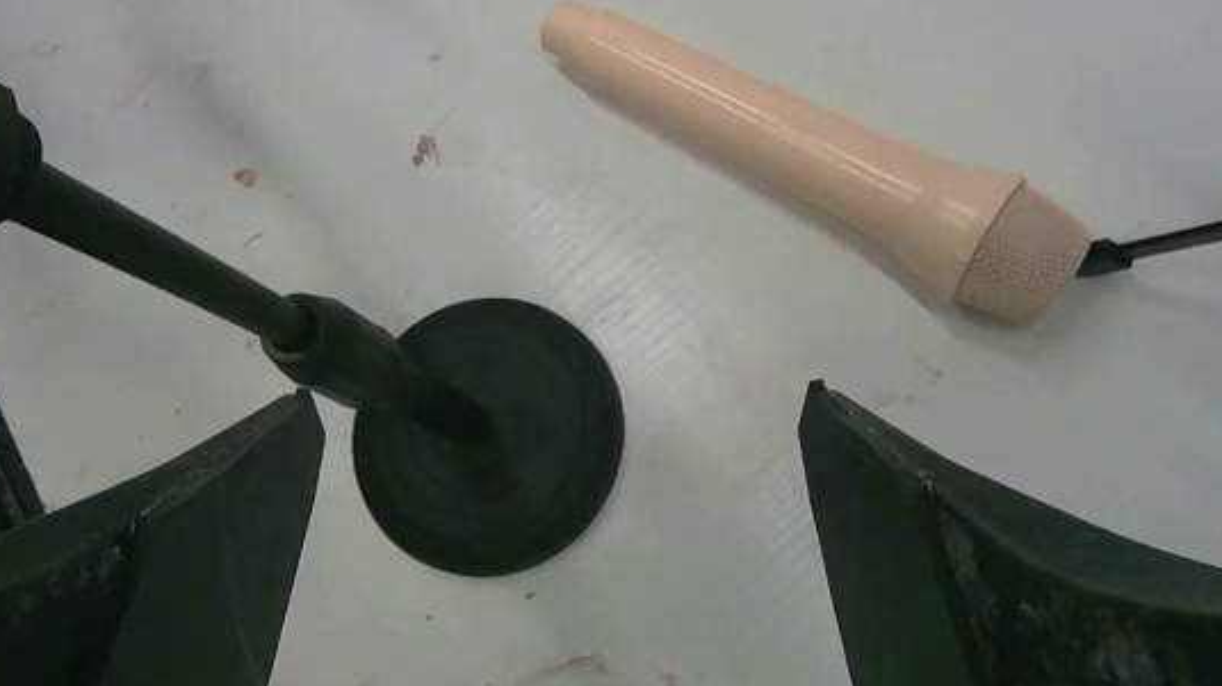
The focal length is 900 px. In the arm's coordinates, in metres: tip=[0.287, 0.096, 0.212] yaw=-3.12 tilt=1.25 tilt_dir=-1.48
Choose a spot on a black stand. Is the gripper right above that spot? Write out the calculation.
Black stand: at (486, 438)
Spot straight below the gripper: (692, 537)
Error right in the picture: about -0.076 m
Error up in the picture: about 0.038 m
Picture right, in the arm's axes = (cos(yaw), sin(yaw)) = (cos(-3.12), sin(-3.12)) = (-1.000, -0.022)
Picture up, in the arm's axes = (-sin(yaw), cos(yaw)) = (0.022, -1.000)
Move = error right * picture right + error up * picture up = -0.076 * (-1.000, -0.022) + 0.038 * (0.022, -1.000) = (0.077, -0.036) m
Goal = tip + move = (0.287, 0.096) + (0.077, -0.036) = (0.364, 0.060) m
Length of the move = sqrt(0.077^2 + (-0.036)^2) = 0.085 m
Lined up (within 0.02 m)? 0.085 >= 0.02, so no
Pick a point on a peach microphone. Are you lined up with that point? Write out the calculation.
Peach microphone: at (979, 233)
Spot straight below the gripper: (692, 537)
Error right in the picture: about 0.105 m
Error up in the picture: about 0.089 m
Picture right, in the arm's axes = (cos(yaw), sin(yaw)) = (cos(-3.12), sin(-3.12)) = (-1.000, -0.022)
Picture up, in the arm's axes = (-sin(yaw), cos(yaw)) = (0.022, -1.000)
Move = error right * picture right + error up * picture up = 0.105 * (-1.000, -0.022) + 0.089 * (0.022, -1.000) = (-0.103, -0.091) m
Goal = tip + move = (0.287, 0.096) + (-0.103, -0.091) = (0.184, 0.005) m
Length of the move = sqrt((-0.103)^2 + (-0.091)^2) = 0.137 m
Lined up (within 0.02 m)? 0.137 >= 0.02, so no
